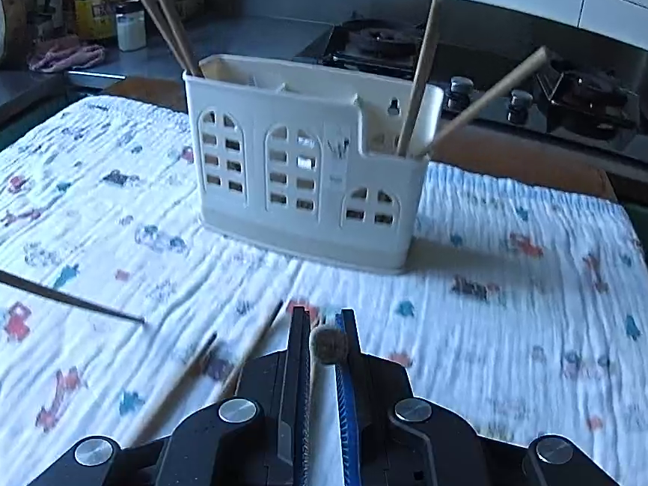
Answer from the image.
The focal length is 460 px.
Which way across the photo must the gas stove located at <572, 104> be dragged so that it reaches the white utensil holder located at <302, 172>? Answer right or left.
left
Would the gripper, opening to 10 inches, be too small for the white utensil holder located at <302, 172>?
no
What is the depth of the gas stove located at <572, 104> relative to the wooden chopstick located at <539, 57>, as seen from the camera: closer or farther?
farther
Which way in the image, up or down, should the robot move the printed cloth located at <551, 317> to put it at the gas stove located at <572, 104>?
up
